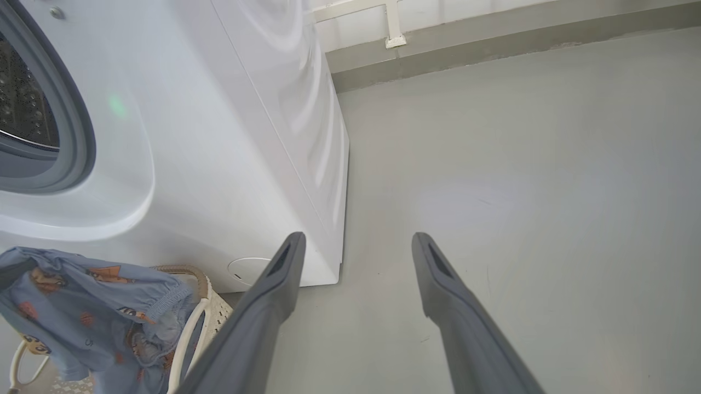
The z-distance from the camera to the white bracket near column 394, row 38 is ninety centimetres.
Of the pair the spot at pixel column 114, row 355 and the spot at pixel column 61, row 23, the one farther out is the spot at pixel column 114, row 355.
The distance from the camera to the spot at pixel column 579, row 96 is sixty-one centimetres.
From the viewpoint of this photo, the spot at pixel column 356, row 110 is eighty-three centimetres away.
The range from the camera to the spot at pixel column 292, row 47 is thirty-nine centimetres.
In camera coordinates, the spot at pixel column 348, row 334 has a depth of thirty-nine centimetres.
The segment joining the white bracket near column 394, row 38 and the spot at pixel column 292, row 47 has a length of sixty-four centimetres.
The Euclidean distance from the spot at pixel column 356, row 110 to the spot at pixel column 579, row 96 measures fifty-six centimetres.
